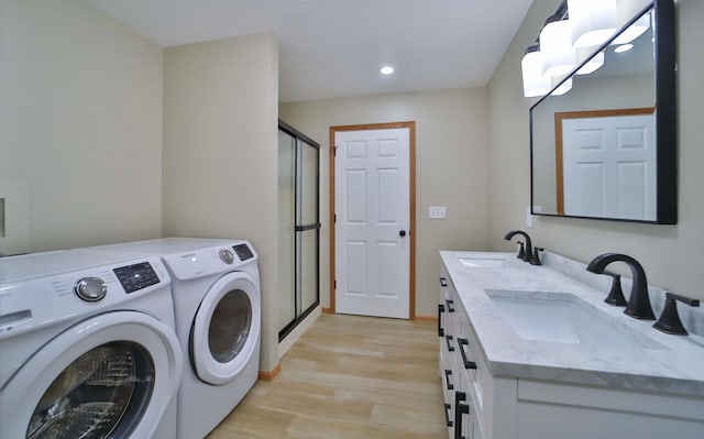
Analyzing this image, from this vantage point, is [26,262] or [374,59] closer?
[26,262]

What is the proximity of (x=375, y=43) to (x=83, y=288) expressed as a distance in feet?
7.13

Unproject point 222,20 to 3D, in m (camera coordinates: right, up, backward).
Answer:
(-0.84, 1.29, -1.74)

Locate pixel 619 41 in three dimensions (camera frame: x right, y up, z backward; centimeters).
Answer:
(96, 64, -96)

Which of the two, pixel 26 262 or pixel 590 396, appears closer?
pixel 590 396

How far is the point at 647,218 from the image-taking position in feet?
2.80

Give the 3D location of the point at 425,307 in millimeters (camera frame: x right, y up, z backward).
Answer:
(790, -950, -2898)

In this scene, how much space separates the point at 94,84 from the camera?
1.64m

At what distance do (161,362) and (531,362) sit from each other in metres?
1.25

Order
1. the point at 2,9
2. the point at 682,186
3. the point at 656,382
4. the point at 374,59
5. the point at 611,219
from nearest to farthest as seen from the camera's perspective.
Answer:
the point at 656,382 < the point at 682,186 < the point at 611,219 < the point at 2,9 < the point at 374,59

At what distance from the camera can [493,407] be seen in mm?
571

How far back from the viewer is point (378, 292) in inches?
118

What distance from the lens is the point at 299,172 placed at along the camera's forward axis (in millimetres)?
2641

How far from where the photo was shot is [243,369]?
5.14 feet

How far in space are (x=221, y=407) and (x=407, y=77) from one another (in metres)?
2.88

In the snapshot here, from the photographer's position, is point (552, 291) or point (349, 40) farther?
point (349, 40)

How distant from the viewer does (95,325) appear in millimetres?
837

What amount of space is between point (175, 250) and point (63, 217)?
0.75 m

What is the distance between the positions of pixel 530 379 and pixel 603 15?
49.5 inches

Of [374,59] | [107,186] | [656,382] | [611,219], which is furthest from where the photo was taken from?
[374,59]

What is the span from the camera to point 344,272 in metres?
3.06

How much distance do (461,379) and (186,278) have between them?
4.02ft

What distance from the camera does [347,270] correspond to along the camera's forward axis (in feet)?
10.0
